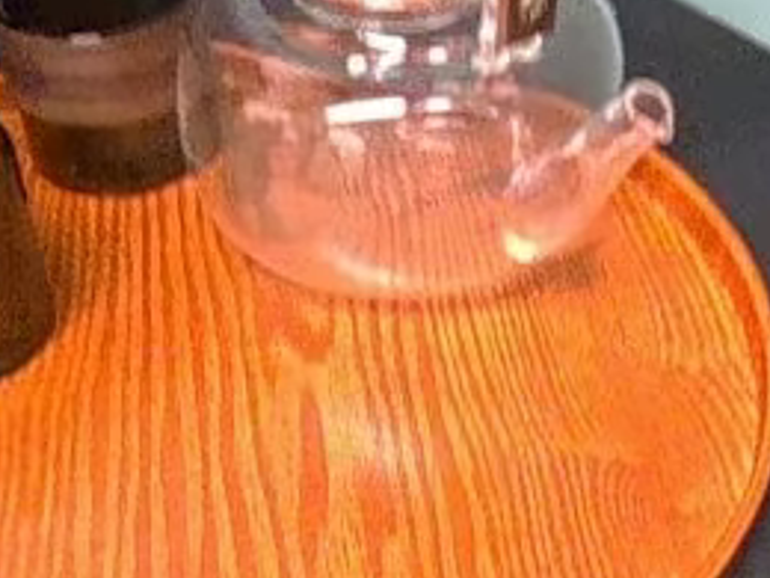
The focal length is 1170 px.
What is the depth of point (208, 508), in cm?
31.3
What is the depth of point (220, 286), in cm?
38.0
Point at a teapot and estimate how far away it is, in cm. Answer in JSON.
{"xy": [407, 99], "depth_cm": 32.4}
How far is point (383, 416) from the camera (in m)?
0.337
